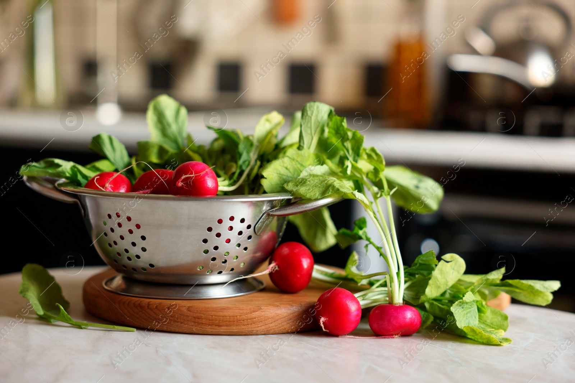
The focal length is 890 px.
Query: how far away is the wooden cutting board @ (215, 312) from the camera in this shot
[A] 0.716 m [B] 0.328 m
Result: [A]
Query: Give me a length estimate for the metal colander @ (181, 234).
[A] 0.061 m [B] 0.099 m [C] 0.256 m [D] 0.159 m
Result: [C]
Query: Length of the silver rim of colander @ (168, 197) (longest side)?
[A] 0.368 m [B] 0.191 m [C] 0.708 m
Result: [B]
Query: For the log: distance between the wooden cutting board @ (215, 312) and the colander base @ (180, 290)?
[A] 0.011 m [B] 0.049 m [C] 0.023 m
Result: [B]
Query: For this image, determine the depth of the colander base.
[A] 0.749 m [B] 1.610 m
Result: [A]
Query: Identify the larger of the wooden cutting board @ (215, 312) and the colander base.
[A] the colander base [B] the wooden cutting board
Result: [B]
